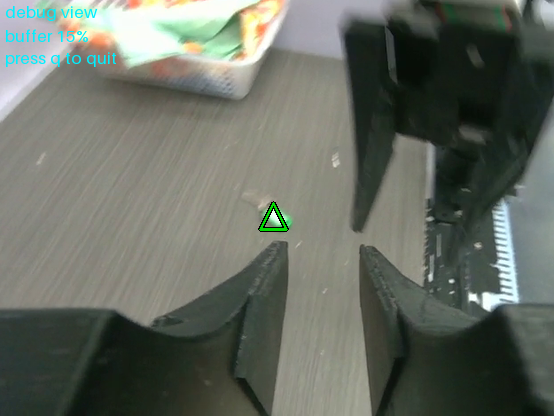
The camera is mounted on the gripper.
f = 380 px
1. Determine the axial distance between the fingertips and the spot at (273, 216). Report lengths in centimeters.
25.9 cm.
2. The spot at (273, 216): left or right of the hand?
Left.
